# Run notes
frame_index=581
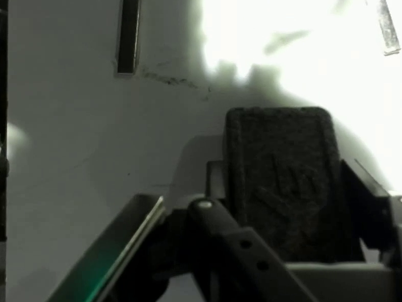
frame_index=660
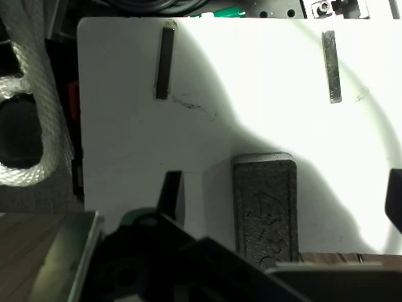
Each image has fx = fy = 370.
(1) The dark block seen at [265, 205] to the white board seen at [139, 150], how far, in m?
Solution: Roughly 0.117 m
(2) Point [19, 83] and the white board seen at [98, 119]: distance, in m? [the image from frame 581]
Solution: Roughly 0.052 m
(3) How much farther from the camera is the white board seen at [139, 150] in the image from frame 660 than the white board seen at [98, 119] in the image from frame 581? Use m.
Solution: 0.114 m
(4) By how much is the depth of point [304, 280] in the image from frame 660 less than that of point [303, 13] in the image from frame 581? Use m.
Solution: 0.115 m
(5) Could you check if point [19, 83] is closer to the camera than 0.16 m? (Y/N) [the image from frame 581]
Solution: N
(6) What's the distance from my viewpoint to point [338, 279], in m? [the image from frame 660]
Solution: Roughly 0.091 m
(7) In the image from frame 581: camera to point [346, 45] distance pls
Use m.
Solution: Roughly 0.200 m
